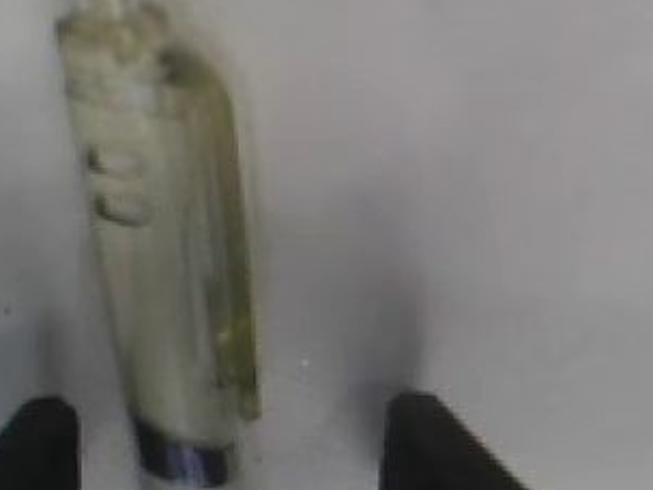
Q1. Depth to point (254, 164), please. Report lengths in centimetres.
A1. ~11.0 cm

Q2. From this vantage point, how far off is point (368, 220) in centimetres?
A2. ~11.4 cm

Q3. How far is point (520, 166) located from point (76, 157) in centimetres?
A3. ~4.6 cm

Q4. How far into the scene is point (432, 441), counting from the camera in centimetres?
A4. ~10.7 cm

